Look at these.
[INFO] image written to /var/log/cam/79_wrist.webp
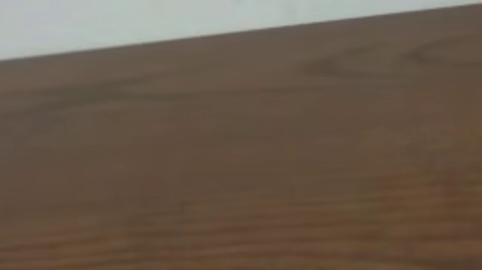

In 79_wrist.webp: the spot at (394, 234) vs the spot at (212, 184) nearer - The spot at (394, 234).
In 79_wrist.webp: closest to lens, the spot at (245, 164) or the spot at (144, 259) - The spot at (144, 259).
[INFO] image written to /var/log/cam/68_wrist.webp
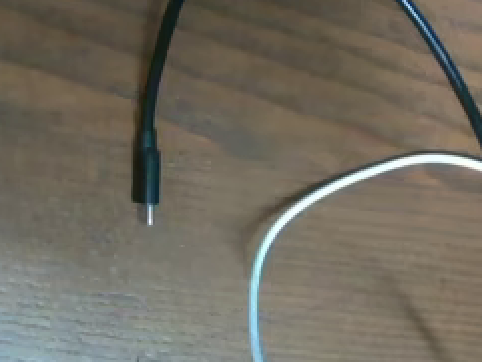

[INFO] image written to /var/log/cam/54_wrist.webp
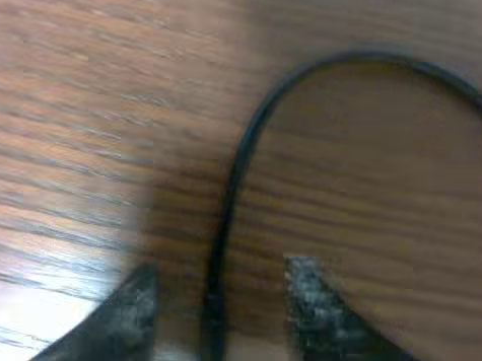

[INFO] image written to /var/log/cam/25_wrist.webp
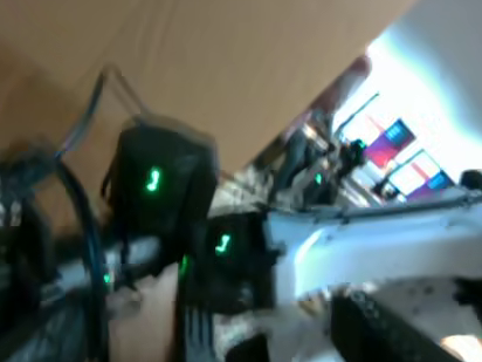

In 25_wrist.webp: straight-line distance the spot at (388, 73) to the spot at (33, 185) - 365.2 cm.
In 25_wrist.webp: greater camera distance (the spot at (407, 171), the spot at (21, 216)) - The spot at (407, 171).
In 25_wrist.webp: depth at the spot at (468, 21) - 325.7 cm.
